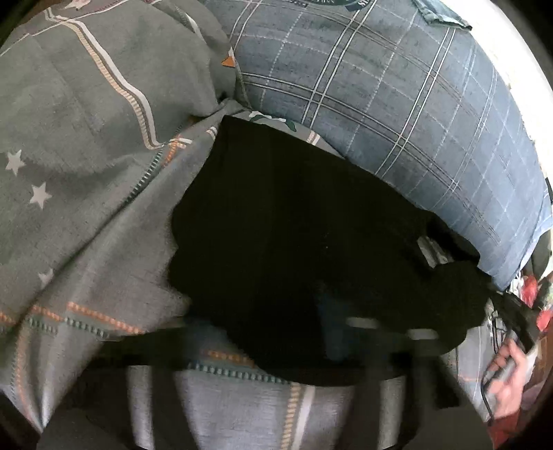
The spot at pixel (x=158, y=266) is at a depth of 4.6 inches.
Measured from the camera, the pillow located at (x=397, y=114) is 10.1 inches away.
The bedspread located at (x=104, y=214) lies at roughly 4.4 inches from the camera.
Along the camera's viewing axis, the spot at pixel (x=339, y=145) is 12.2 inches out.
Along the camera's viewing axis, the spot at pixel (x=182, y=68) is 6.9 inches out.
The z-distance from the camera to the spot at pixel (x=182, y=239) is 5.2 inches.
